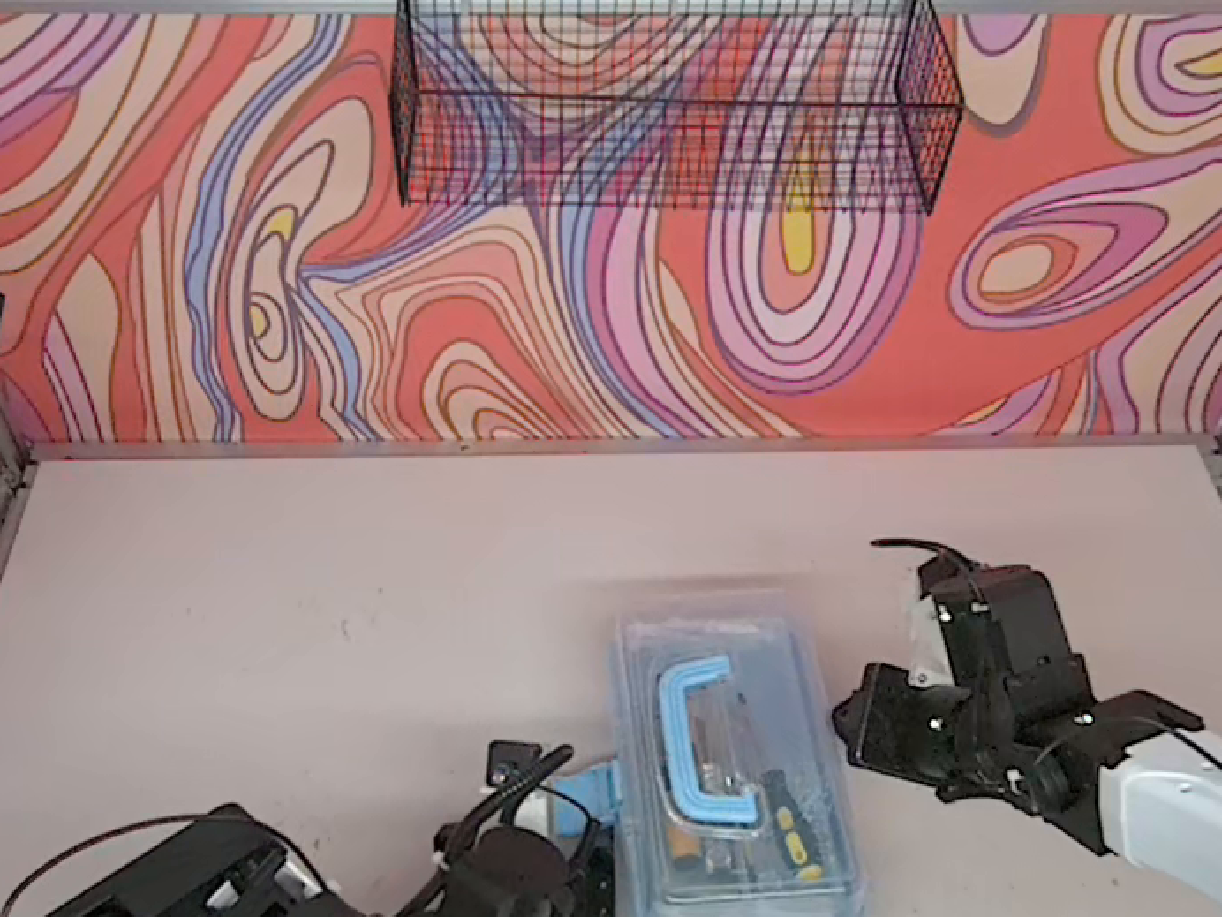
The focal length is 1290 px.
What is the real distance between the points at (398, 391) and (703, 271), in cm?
30.8
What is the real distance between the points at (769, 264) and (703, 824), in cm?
52.4
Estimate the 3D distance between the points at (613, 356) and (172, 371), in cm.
41.4
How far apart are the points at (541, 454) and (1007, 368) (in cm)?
45.1
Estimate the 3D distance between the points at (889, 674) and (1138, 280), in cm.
56.3
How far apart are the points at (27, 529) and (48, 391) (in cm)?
13.4
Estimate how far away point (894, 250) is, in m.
1.130
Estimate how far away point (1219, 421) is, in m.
1.277
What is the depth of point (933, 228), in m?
1.115
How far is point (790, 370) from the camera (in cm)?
122.3
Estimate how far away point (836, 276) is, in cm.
114.9
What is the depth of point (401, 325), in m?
1.180
